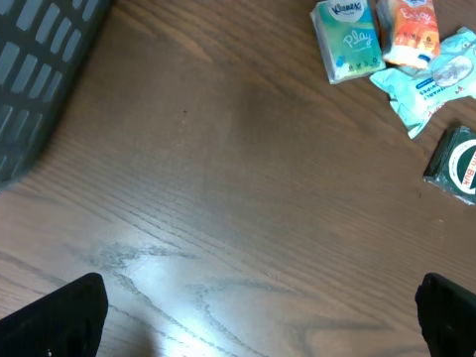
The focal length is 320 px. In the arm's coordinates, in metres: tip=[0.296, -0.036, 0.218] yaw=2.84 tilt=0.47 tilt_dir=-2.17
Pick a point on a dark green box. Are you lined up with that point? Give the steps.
Dark green box: pixel (467, 163)
Spot straight below the gripper: (224, 210)
Error right in the picture ~ 0.243 m
Error up in the picture ~ 0.048 m
Picture right, in the arm's axes = (cos(yaw), sin(yaw)) = (cos(2.84), sin(2.84)) = (-0.955, 0.297)
Picture up, in the arm's axes = (-sin(yaw), cos(yaw)) = (-0.297, -0.955)
Move = error right * picture right + error up * picture up = 0.243 * (-0.955, 0.297) + 0.048 * (-0.297, -0.955) = (-0.246, 0.026) m
New position = tip + move = (0.296, -0.036) + (-0.246, 0.026) = (0.050, -0.010) m
Distance to move = sqrt((-0.246)**2 + 0.026**2) = 0.247 m
Lined up (within 0.02 m)? 0.247 >= 0.02, so no
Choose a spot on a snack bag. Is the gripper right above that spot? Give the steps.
Snack bag: pixel (458, 75)
Spot straight below the gripper: (224, 210)
Error right in the picture ~ 0.220 m
Error up in the picture ~ 0.131 m
Picture right, in the arm's axes = (cos(yaw), sin(yaw)) = (cos(2.84), sin(2.84)) = (-0.955, 0.297)
Picture up, in the arm's axes = (-sin(yaw), cos(yaw)) = (-0.297, -0.955)
Move = error right * picture right + error up * picture up = 0.220 * (-0.955, 0.297) + 0.131 * (-0.297, -0.955) = (-0.249, -0.060) m
New position = tip + move = (0.296, -0.036) + (-0.249, -0.060) = (0.047, -0.096) m
Distance to move = sqrt((-0.249)**2 + (-0.060)**2) = 0.256 m
Lined up (within 0.02 m)? 0.256 >= 0.02, so no
